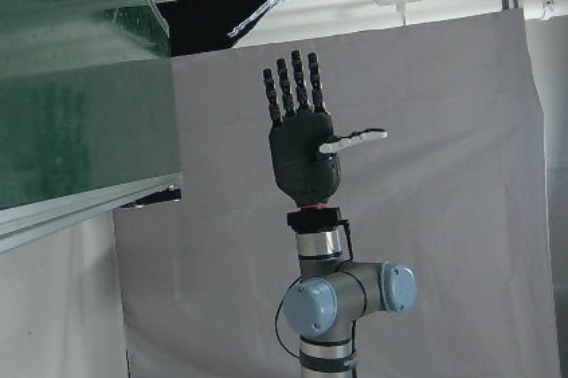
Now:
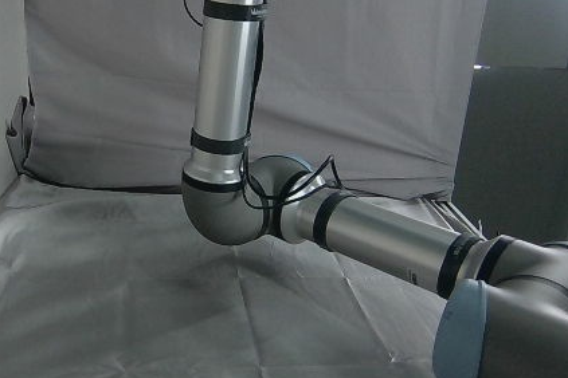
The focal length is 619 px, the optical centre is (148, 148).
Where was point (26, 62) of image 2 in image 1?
[127, 370]
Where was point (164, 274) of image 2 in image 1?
out of view
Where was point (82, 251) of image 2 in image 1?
out of view
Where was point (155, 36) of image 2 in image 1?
[244, 339]
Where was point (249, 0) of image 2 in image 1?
[340, 354]
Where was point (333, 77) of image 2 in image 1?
[421, 366]
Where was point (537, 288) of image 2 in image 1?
out of view
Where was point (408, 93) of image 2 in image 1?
[499, 376]
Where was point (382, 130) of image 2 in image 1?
out of view
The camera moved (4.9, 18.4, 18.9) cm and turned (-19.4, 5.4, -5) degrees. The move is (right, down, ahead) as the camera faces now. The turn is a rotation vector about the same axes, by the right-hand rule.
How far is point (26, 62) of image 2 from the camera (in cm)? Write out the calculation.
Match in image 1: (127, 370)
Lens distortion: small
With the camera's turn undone = (127, 370) rotated by (19.4, -5.4, 5) degrees = (61, 148)
Disparity in y = 148 - 62 = 86 px
Pixels from centre = 148 - 148 = 0 px
Depth = (focal length * move down - pixels from centre * move ahead) / disparity = (619 * 18.4 - 0 * 18.9) / 86 = (11389.6 - 0) / 86 = 11389.6 / 86 = 132.4 cm
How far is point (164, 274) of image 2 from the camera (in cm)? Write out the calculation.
Match in image 1: out of view, so can't triangulate
Depth ≈ 103.3 cm
